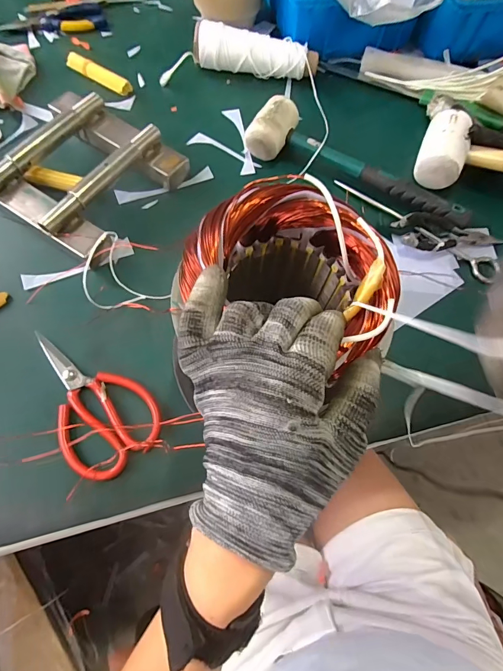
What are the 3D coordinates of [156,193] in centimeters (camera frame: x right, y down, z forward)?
(-11.6, -17.3, 46.2)

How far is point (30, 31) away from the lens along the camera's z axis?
1.842ft

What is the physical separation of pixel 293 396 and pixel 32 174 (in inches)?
17.23

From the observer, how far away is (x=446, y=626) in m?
0.413

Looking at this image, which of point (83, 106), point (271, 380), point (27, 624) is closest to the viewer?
point (271, 380)

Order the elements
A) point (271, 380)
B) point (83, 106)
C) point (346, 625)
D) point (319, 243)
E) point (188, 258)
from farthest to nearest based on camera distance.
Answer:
1. point (83, 106)
2. point (346, 625)
3. point (319, 243)
4. point (188, 258)
5. point (271, 380)

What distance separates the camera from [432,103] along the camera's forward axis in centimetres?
50.9

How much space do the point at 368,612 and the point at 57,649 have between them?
476 millimetres

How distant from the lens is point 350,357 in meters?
0.212

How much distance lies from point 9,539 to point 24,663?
44.6 cm

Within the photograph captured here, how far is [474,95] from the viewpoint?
54.4cm

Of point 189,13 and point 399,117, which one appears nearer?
point 399,117

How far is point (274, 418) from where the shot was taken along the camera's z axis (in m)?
0.173

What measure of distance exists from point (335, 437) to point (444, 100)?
1.719 feet

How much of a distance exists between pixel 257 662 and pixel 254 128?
1.994ft

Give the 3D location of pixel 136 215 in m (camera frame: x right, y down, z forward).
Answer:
(-0.135, -0.142, 0.447)

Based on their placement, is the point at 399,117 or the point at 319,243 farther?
the point at 399,117

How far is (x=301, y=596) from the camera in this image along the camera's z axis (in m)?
0.455

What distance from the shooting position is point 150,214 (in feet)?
1.476

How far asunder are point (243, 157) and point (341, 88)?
197 millimetres

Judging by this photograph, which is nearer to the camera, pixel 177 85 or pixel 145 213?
pixel 145 213

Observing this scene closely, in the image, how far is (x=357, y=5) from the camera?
446 mm

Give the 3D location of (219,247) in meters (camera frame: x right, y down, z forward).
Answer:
(-0.019, -0.054, 0.231)
